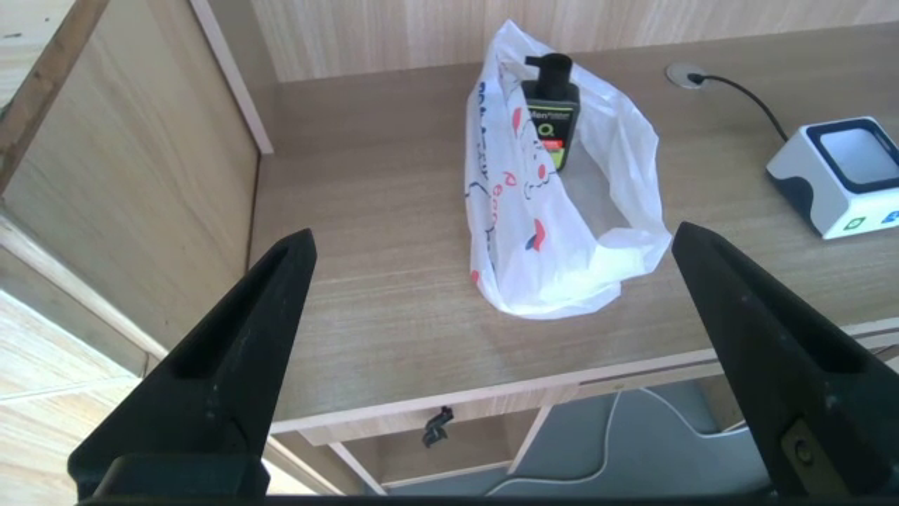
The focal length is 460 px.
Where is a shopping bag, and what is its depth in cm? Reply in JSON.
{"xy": [562, 210], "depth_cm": 33.2}
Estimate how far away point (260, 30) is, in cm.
56.8
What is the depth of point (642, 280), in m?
0.450
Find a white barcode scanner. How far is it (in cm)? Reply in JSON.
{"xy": [842, 176], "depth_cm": 45.0}
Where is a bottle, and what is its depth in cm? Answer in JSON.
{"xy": [548, 110], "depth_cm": 45.5}
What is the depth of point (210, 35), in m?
0.429
